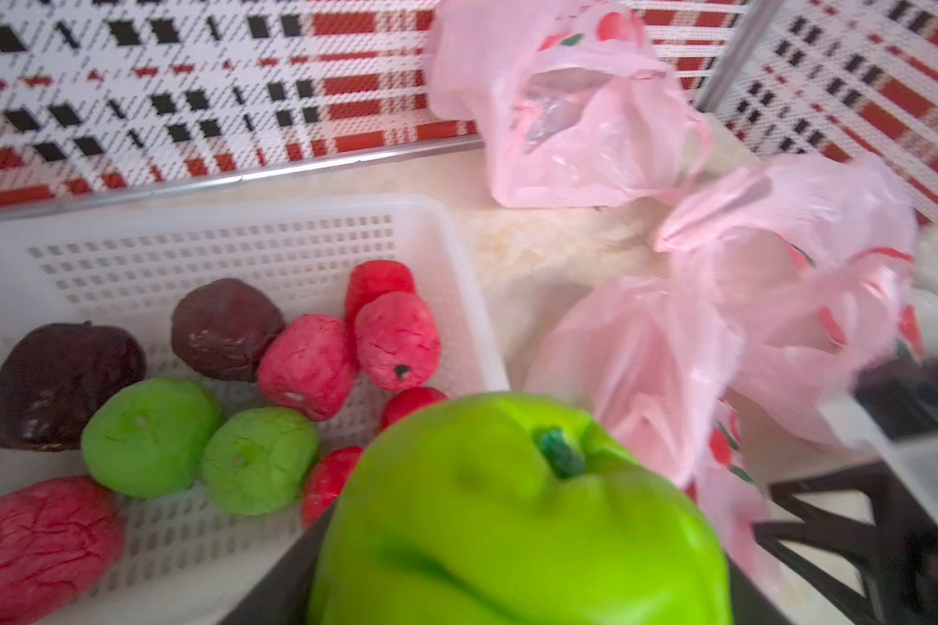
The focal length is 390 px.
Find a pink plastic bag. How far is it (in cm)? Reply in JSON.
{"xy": [542, 63], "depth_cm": 36.5}
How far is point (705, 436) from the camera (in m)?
0.231
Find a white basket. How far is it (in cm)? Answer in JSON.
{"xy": [107, 266], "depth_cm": 29.0}
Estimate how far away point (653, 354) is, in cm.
27.4
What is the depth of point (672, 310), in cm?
27.2
